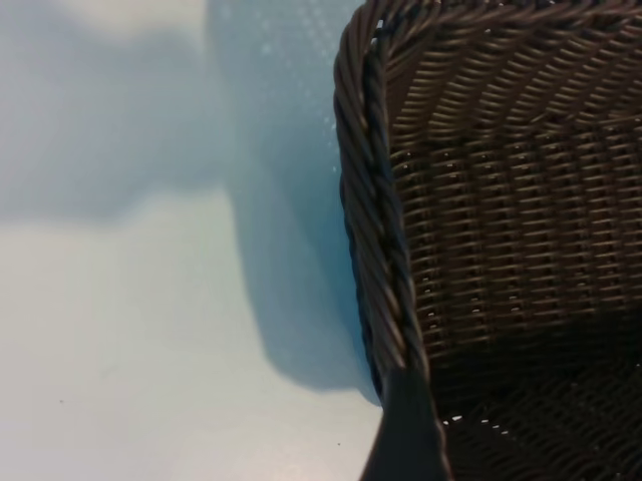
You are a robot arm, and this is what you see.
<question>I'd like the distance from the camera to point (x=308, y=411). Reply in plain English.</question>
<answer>That's 130mm.</answer>
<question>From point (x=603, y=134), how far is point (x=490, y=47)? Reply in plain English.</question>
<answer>Around 52mm, point to point.</answer>
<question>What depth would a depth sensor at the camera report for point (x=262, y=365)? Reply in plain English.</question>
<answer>About 126mm from the camera.</answer>
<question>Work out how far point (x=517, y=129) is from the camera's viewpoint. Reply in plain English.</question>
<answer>137mm, roughly.</answer>
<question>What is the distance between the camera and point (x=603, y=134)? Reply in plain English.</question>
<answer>Its depth is about 142mm.</answer>
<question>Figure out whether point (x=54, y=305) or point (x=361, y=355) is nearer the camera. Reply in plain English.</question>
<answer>The nearer one is point (x=54, y=305).</answer>
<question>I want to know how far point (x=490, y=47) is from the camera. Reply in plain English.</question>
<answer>Estimated at 111mm.</answer>
